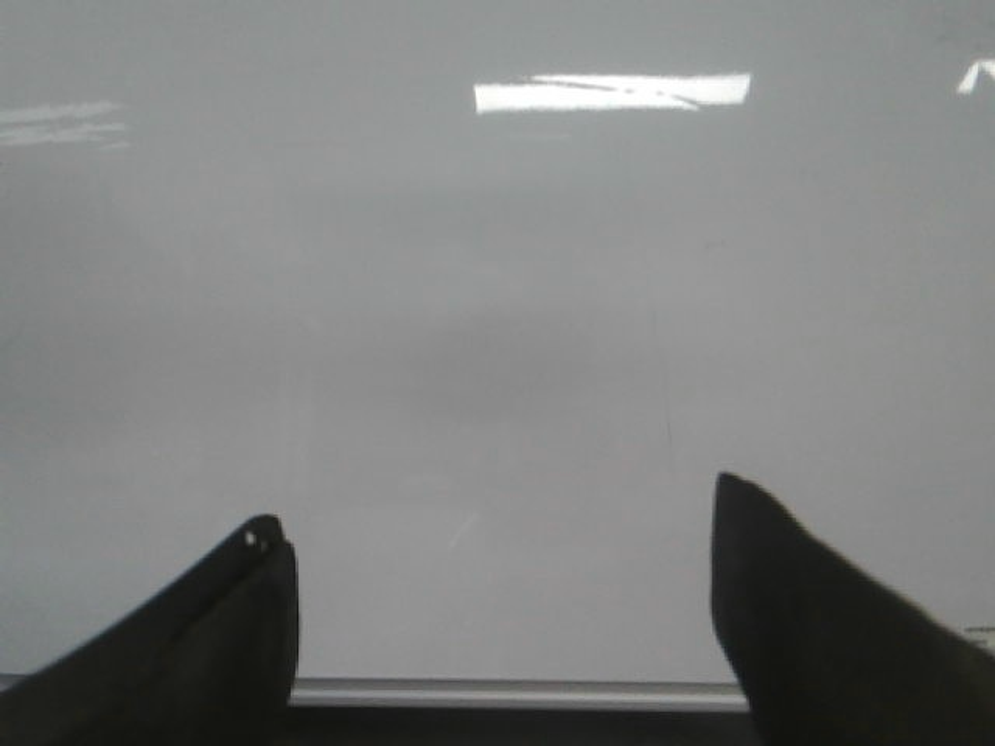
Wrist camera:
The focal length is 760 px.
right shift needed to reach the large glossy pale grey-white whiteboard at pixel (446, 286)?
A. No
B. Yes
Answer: A
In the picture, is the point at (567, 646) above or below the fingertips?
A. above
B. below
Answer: B
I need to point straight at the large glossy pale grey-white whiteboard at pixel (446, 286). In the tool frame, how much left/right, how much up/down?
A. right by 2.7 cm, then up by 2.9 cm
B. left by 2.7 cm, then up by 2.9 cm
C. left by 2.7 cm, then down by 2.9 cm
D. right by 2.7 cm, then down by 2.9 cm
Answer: C
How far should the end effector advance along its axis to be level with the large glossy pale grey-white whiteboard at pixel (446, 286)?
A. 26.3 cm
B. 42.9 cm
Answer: A
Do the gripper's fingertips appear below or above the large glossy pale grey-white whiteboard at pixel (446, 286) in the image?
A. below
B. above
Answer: A
